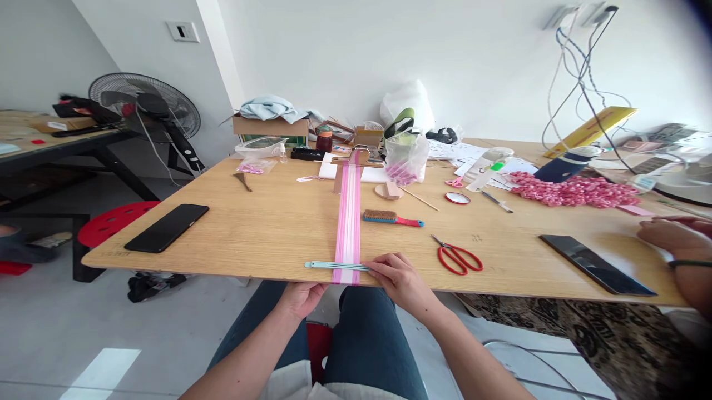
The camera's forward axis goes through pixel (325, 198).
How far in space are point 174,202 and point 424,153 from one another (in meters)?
0.755

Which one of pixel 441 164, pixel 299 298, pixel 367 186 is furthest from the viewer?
pixel 441 164

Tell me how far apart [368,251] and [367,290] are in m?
0.264

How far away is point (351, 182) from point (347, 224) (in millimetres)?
145

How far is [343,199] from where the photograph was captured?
42.3cm

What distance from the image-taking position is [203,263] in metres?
0.344

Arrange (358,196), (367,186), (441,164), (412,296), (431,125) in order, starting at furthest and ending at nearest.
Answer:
1. (431,125)
2. (441,164)
3. (367,186)
4. (358,196)
5. (412,296)

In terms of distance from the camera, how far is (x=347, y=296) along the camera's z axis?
1.836ft

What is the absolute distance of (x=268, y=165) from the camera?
699 mm

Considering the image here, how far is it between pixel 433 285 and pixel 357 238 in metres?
0.172

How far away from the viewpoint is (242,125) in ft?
2.379

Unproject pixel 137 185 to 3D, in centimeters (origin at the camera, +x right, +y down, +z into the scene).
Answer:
(-121.0, -11.4, 112.2)

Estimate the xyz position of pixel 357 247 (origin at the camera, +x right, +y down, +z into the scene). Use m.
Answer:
(0.067, 0.134, 0.363)

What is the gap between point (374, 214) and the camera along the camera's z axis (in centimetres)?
44.4

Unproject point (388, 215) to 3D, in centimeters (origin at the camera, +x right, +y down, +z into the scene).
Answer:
(16.0, 5.4, 44.2)

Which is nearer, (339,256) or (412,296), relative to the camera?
(412,296)

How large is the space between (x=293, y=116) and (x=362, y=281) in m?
0.774

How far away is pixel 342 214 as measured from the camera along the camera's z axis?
402 millimetres

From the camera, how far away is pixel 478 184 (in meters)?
0.617

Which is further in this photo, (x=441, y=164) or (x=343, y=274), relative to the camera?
(x=441, y=164)

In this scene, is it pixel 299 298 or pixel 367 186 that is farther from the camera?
pixel 367 186

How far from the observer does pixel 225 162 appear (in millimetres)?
715

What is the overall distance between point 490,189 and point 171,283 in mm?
1594
